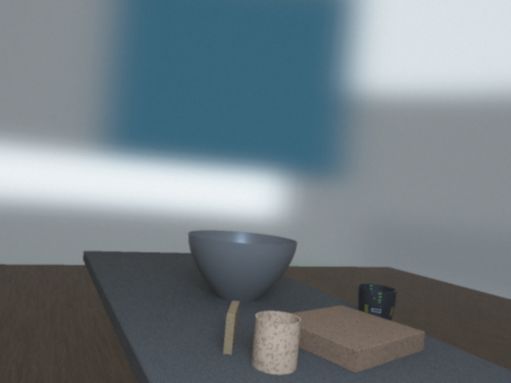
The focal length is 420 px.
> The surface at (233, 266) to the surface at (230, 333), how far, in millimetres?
234
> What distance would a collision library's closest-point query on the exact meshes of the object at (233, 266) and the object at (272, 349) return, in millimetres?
218
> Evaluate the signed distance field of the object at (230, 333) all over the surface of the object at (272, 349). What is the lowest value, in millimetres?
31
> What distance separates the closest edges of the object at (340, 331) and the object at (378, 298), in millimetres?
16
